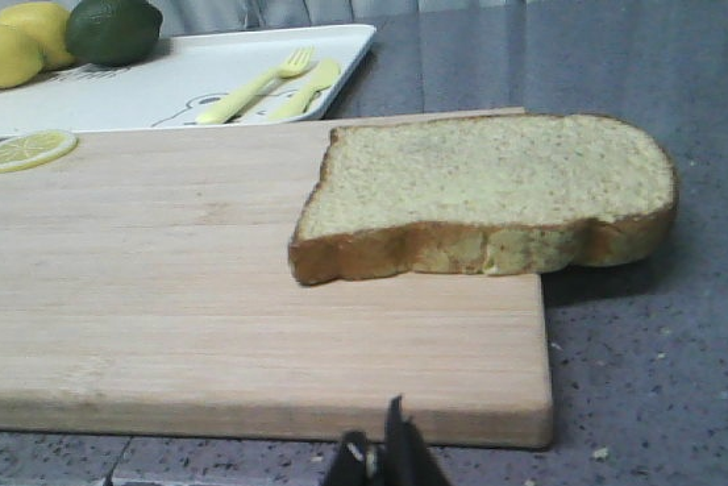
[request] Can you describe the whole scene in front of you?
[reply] A slice of bread lies on a light wooden cutting board, hanging over its right edge, on a dark speckled surface. Behind it is a white tray with a pale yellow fork and knife, and there are yellow fruits and a dark green one at the upper left. A thin lemon slice is at the left of the board, and dark gripper tips show at the bottom.
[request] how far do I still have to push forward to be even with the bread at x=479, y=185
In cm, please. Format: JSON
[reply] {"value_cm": 15.4}
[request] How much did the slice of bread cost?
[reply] I can't tell from the photo.
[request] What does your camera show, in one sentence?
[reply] It shows a slice of bread on a wooden cutting board, with a tray, toy-like yellow cutlery and some fruit behind it.
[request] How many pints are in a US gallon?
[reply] There are 8 pints in a US gallon.
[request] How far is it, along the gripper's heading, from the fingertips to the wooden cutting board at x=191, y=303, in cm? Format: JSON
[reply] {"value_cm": 12.3}
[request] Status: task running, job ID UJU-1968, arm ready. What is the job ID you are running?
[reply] The job ID is UJU-1968.
